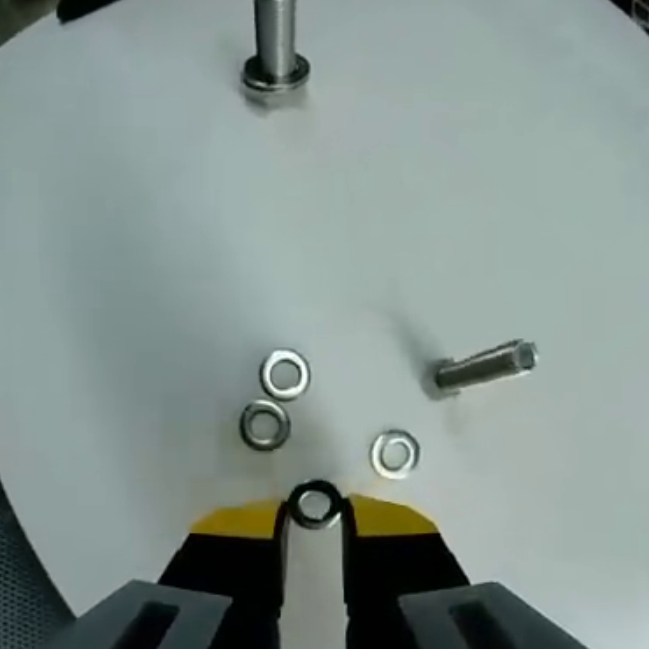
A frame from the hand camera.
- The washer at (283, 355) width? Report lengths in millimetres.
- 18 mm
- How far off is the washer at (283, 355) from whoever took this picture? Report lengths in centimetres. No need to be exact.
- 14 cm
